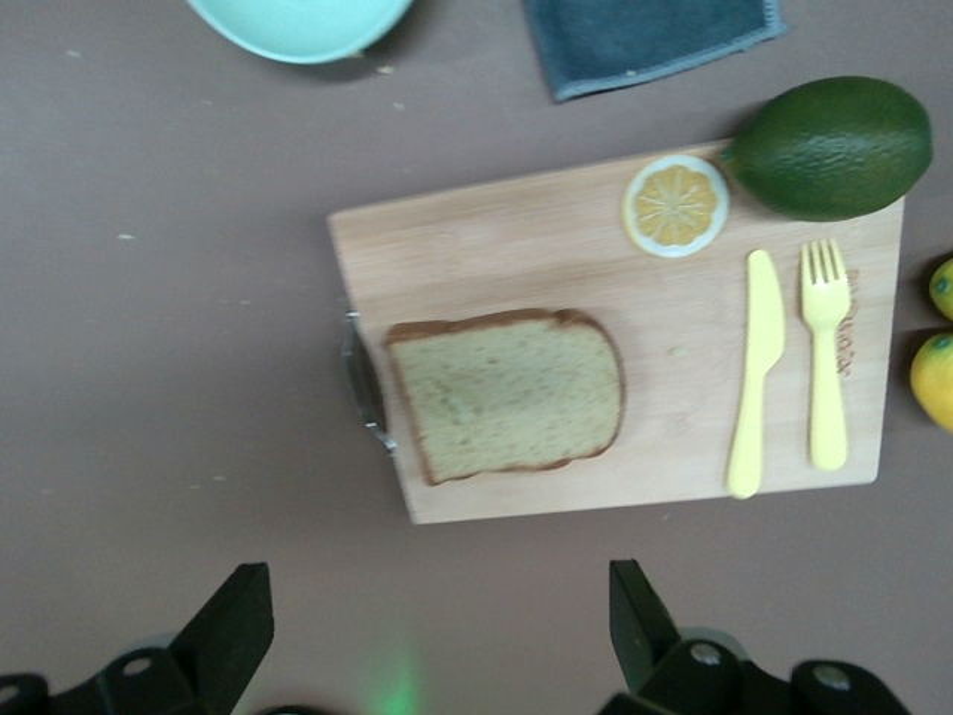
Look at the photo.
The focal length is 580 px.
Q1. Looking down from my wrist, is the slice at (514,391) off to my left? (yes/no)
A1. No

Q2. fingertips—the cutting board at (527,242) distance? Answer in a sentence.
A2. Distance from the claw tips to the cutting board at (527,242) is estimated at 9.2 inches.

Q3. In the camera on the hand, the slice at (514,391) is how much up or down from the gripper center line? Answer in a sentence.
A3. Aligning the fingers with the slice at (514,391), as seen in the wrist camera, takes a vertical move of 0.6 inches up.

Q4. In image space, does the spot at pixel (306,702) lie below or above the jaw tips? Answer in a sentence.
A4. In the picture, the spot at pixel (306,702) is below the jaw tips.

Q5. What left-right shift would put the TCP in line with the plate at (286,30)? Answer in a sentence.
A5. The lateral shift required before the jaws line up with the plate at (286,30) is 3.5 inches to the left.

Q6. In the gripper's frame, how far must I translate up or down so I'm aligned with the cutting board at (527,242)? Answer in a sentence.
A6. For the arm to point straight at the cutting board at (527,242), its up/down shift in the tool frame is 4.3 inches up.

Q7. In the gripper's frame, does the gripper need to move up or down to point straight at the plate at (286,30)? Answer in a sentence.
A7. For pointing at the plate at (286,30), the required vertical shift in the gripper frame is up.

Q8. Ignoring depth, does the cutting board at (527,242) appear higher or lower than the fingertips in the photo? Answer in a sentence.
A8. The cutting board at (527,242) is higher in the photo.

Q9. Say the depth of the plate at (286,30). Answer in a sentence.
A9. The plate at (286,30) sits 11.9 inches from the camera.

